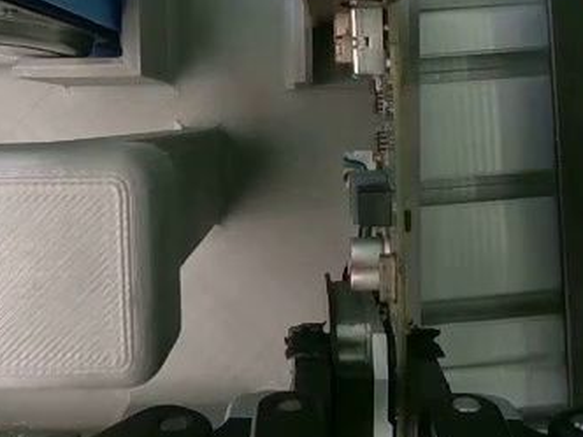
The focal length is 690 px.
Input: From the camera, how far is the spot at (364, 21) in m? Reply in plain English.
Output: 0.140 metres or so.
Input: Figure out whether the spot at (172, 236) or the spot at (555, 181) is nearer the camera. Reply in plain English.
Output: the spot at (172, 236)
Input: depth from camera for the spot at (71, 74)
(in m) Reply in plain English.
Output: Its depth is about 0.182 metres.
